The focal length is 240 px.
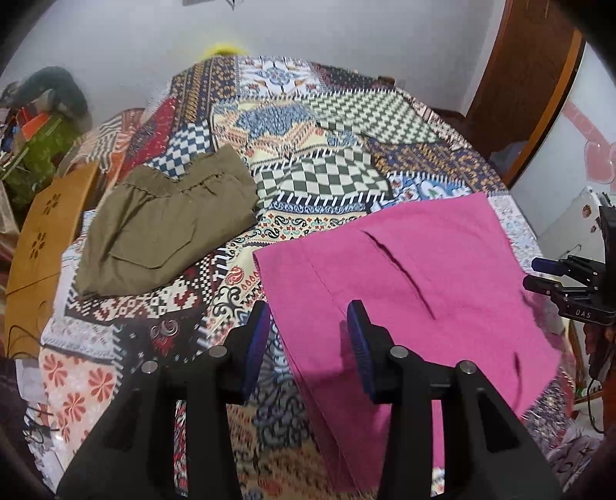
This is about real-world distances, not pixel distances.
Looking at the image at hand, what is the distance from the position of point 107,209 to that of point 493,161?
2019 millimetres

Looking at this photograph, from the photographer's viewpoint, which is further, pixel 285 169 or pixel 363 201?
pixel 285 169

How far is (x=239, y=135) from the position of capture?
0.345 metres

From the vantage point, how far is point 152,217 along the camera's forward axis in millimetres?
249

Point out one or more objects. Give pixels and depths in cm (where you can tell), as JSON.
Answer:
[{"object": "patchwork bedspread", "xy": [316, 185], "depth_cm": 25.9}, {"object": "pink pants", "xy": [404, 277], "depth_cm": 17.0}, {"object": "folded olive garment", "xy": [162, 227], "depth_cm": 24.3}, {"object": "wooden board", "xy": [39, 250]}]

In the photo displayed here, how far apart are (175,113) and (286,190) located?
14.84 inches

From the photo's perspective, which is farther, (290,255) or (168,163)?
(168,163)

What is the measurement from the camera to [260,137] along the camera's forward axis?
1.096 ft

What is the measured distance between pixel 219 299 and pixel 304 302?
0.221 ft

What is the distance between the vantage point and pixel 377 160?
315 millimetres

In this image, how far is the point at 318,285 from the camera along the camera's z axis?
168 mm

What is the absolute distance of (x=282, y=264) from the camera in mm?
180

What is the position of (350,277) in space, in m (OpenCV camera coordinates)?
(0.030, 0.022, 0.171)

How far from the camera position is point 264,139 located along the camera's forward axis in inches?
12.96

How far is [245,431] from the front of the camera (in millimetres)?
117

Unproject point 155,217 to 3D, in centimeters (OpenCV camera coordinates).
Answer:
(-19.4, -3.9, 25.1)

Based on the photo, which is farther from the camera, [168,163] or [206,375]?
[168,163]

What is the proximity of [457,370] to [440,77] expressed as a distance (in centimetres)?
222.8
